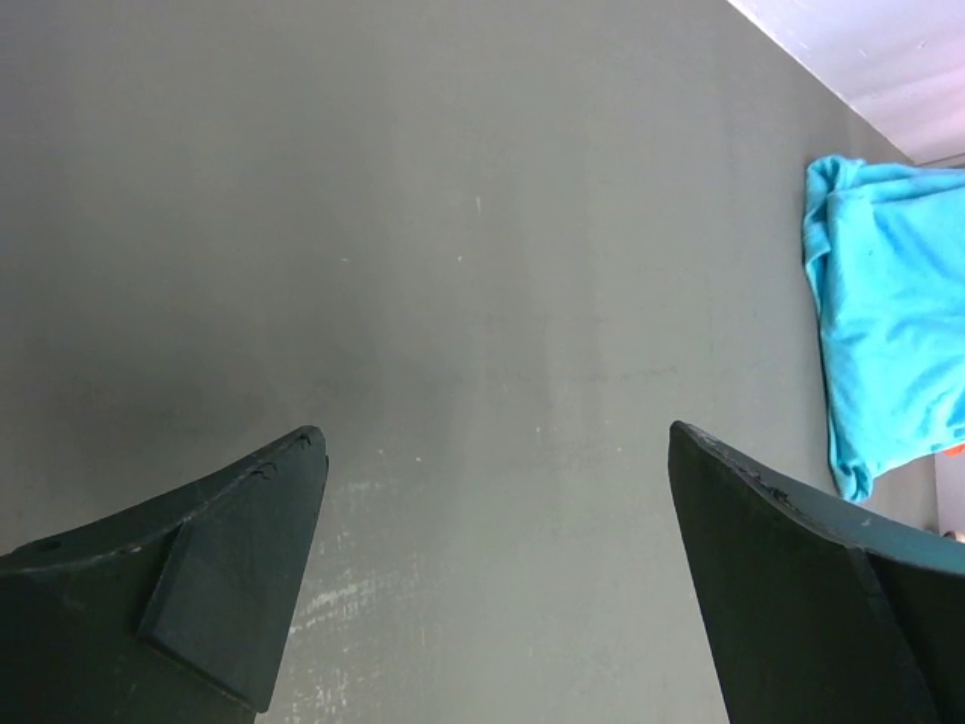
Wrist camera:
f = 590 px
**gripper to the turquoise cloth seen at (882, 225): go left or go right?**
right

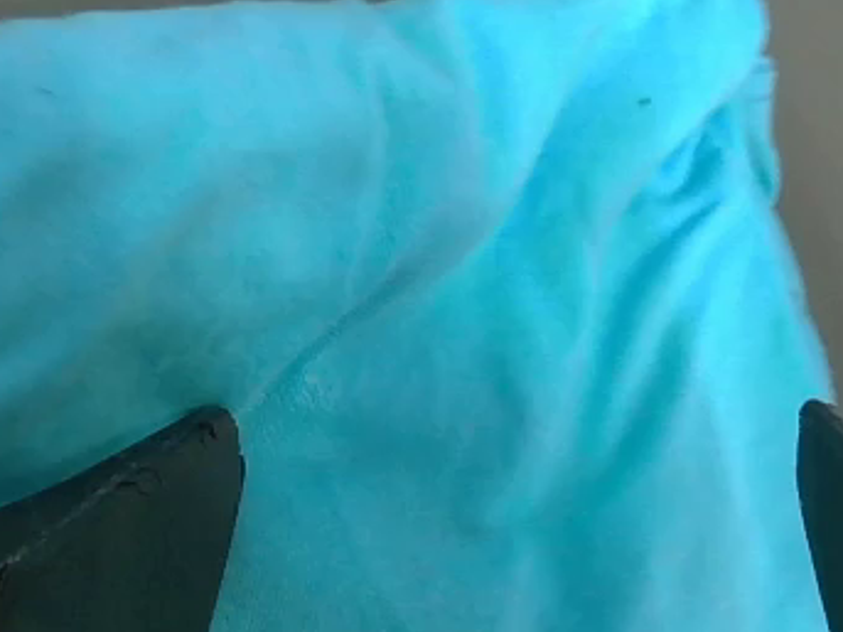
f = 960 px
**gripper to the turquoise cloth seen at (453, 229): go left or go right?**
left

